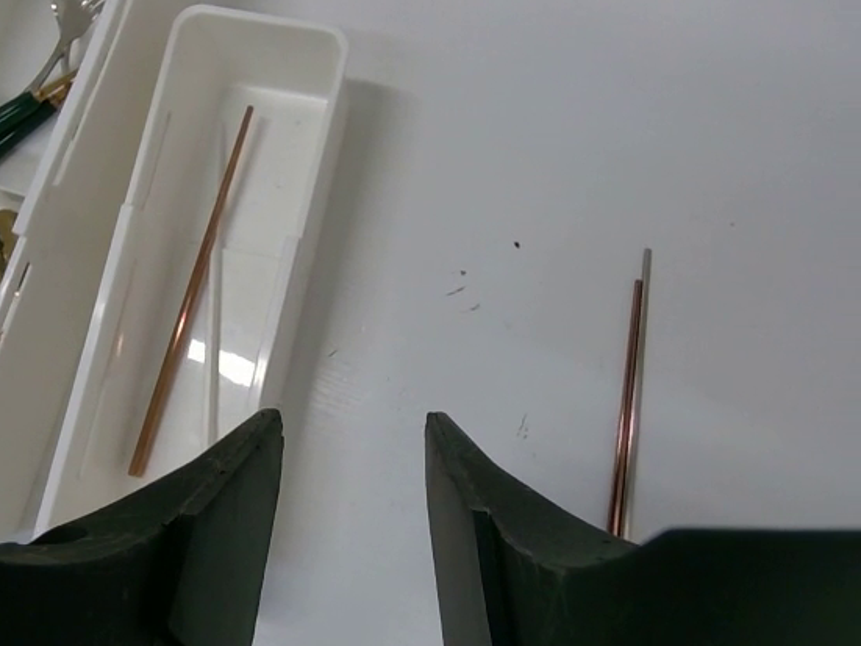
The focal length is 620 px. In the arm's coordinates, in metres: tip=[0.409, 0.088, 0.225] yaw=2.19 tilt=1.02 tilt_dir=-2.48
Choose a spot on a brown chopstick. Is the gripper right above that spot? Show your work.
Brown chopstick: pixel (167, 373)
Going straight down, the gripper lands at: (396, 433)
Gap right in the image ~ -0.135 m
Gap up in the image ~ 0.035 m
Image right, in the arm's axes = (cos(yaw), sin(yaw)) = (cos(2.19), sin(2.19)) = (-0.580, 0.814)
Image up, in the arm's axes = (-sin(yaw), cos(yaw)) = (-0.814, -0.580)
Move = gap right * image right + gap up * image up = -0.135 * (-0.580, 0.814) + 0.035 * (-0.814, -0.580) = (0.050, -0.130) m
Goal = tip + move = (0.409, 0.088) + (0.050, -0.130) = (0.459, -0.042) m
Distance to move = sqrt(0.050**2 + (-0.130)**2) = 0.139 m
Lined up (within 0.02 m)? 0.139 >= 0.02, so no
